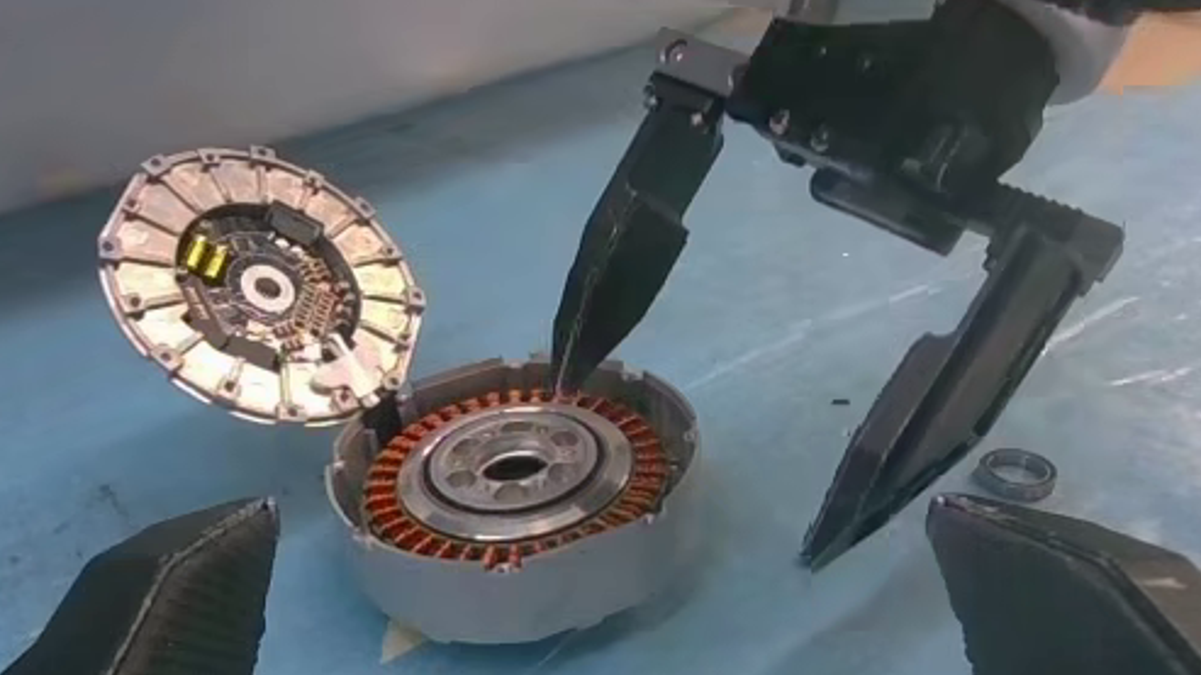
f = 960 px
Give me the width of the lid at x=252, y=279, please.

About 9.0 cm.

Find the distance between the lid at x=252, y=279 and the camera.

About 27.1 cm.

